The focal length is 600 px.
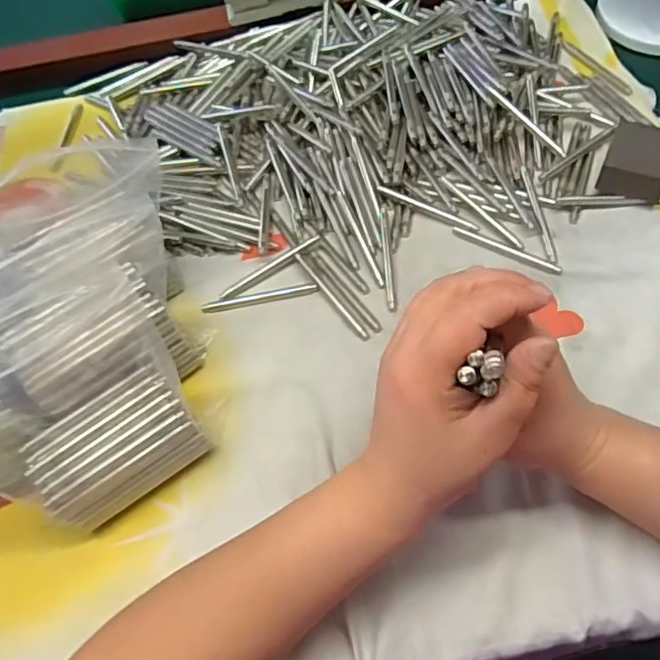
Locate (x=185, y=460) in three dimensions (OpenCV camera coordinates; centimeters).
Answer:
(-9.5, 8.6, 41.7)

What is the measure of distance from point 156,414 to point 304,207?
218 mm

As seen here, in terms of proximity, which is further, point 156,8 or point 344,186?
point 156,8

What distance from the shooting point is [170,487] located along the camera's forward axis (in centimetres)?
42.8

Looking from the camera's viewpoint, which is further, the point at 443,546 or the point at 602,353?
the point at 602,353

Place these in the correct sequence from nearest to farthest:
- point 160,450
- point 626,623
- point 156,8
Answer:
point 626,623
point 160,450
point 156,8

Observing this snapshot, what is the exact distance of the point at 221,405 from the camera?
45.1cm

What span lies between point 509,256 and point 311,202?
0.175 metres

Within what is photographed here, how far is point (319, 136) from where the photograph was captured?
0.552 m

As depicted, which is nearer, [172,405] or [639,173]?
[172,405]

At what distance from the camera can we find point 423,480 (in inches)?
11.11

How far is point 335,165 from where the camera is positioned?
0.525 meters

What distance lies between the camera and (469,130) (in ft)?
1.693

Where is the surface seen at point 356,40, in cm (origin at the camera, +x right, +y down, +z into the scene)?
(2.8, -30.1, 60.5)

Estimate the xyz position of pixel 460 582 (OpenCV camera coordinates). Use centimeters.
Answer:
(7.9, 15.1, 36.3)

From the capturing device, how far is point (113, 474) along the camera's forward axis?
397 millimetres

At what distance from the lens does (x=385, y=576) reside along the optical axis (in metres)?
0.368

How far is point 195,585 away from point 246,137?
413mm

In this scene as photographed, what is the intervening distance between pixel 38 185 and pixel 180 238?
0.624ft

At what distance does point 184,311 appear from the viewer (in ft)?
1.634

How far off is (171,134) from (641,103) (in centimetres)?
44.9

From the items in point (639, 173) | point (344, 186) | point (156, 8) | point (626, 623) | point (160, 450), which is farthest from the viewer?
point (156, 8)

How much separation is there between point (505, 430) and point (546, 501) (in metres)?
0.130
